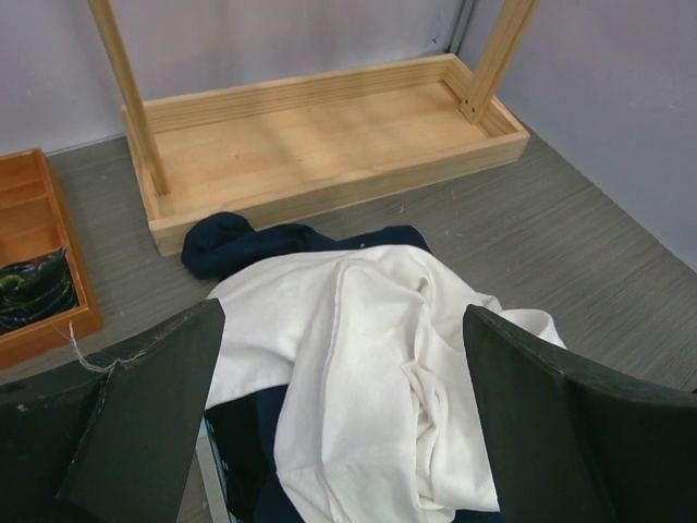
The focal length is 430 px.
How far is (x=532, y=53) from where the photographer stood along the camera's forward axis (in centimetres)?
77.3

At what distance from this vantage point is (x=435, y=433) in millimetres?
246

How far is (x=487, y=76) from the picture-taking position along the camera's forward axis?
2.213 feet

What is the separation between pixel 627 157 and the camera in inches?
27.46

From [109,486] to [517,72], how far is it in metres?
0.915

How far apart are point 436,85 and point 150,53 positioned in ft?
1.590

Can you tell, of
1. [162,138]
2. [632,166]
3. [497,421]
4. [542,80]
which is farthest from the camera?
[542,80]

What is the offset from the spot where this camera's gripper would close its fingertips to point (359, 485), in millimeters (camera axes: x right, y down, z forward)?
(9, 106, 85)

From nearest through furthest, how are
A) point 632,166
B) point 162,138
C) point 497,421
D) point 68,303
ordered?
point 497,421, point 68,303, point 162,138, point 632,166

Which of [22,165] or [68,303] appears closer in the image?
[68,303]

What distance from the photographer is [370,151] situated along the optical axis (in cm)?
66.9

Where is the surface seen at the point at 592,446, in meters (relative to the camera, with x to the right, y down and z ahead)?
(0.042, 0.031, 0.072)

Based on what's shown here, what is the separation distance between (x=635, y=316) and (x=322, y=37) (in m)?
0.648

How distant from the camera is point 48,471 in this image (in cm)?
6.4

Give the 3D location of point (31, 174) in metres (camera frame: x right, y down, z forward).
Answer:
(-0.404, -0.113, 0.538)

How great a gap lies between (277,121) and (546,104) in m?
0.496

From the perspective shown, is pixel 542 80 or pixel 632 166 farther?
pixel 542 80

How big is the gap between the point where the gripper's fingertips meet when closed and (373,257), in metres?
0.177

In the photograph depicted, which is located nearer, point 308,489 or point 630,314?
point 308,489

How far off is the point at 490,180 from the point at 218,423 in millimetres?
533

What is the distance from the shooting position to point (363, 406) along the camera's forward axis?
0.256 metres

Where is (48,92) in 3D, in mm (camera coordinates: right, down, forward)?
(-397, -227, 558)

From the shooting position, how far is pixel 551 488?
0.284ft

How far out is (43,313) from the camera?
0.419 metres

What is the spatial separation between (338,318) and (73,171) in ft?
1.662

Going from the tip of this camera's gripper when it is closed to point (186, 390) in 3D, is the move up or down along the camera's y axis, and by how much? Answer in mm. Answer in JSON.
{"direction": "down", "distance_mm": 18}

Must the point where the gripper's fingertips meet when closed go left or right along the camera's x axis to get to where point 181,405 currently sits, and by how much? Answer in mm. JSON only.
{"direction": "left", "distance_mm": 42}
